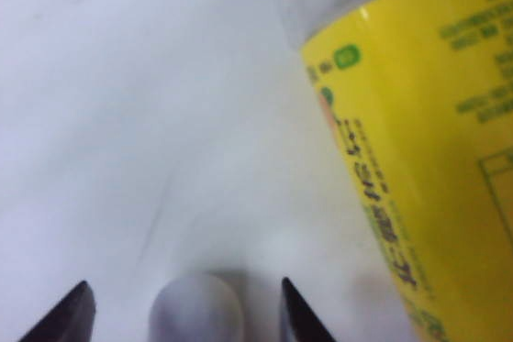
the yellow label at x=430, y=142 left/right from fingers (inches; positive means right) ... 1.9
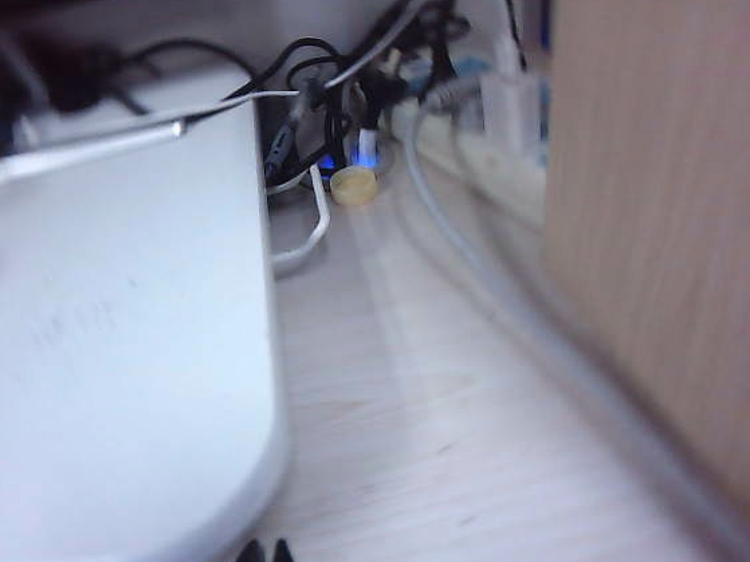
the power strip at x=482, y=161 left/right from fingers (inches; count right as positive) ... 3.8
